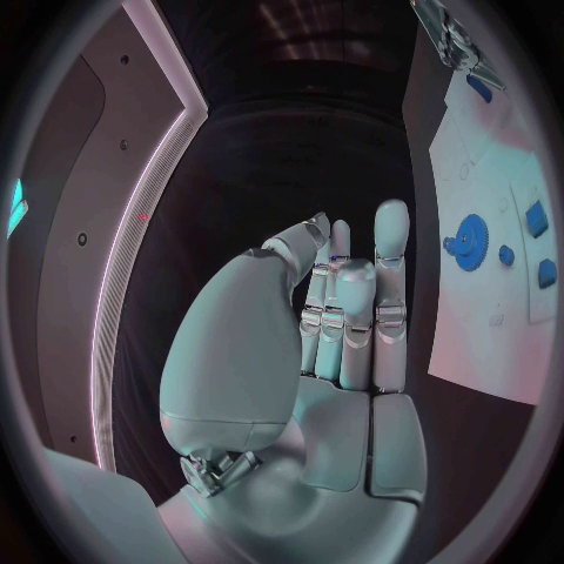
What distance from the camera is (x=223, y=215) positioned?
0.756m

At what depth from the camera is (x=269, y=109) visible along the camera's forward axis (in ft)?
2.867

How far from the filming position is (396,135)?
58.5 cm

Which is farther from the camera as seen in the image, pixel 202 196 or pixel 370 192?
pixel 202 196

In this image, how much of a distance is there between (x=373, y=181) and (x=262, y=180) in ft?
1.703

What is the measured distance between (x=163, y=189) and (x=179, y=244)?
0.638 metres

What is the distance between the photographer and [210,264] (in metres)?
0.711

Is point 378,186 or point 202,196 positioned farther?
point 202,196

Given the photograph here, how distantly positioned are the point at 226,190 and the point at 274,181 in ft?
0.932

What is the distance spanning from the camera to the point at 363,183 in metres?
0.584

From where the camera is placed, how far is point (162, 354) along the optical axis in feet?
2.222

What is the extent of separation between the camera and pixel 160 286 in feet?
2.568

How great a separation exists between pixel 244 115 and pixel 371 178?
1009mm

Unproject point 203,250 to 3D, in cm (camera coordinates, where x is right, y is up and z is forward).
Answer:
(-40.2, 12.8, 74.4)

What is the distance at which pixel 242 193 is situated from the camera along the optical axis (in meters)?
0.752

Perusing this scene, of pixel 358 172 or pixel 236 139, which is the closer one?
pixel 358 172

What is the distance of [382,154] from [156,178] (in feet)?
5.139

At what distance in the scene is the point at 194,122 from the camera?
1.095m

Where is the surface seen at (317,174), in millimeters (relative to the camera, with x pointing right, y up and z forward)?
(155, 392, 653)

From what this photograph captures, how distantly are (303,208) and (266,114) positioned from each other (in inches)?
29.51

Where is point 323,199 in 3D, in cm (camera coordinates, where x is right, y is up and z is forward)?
(16.7, 27.8, 62.1)
